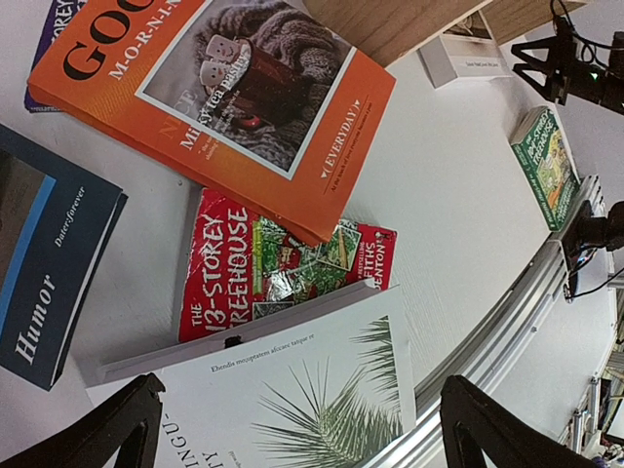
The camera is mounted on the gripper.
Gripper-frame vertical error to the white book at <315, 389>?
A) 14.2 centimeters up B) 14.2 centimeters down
B) 14.2 centimeters down
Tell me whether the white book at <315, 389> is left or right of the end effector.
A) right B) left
A) right
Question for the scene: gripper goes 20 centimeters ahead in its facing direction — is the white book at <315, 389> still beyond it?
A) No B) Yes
A) No
